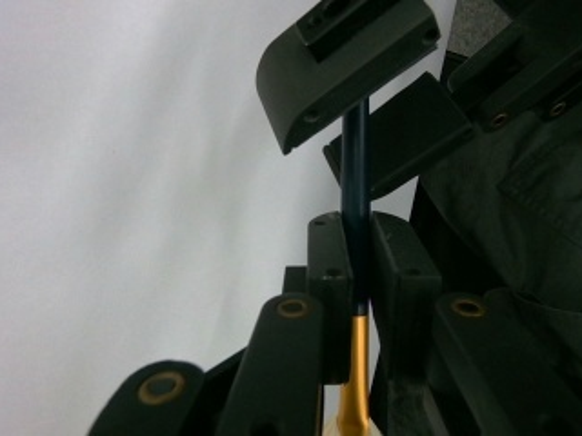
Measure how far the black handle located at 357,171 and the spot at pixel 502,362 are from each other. about 5 cm
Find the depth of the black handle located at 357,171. about 9 cm
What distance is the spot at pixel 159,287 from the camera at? about 16 cm
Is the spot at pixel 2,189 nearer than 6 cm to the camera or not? nope
